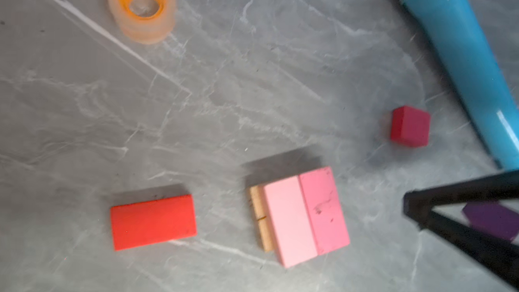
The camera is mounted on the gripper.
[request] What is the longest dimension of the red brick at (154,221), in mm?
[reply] I'd say 60 millimetres.
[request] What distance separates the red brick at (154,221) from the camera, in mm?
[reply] That's 194 millimetres.
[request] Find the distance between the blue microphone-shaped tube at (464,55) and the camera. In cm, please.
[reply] The depth is 25.1 centimetres.
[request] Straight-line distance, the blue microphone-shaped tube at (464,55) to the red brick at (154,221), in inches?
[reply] I get 12.6 inches.
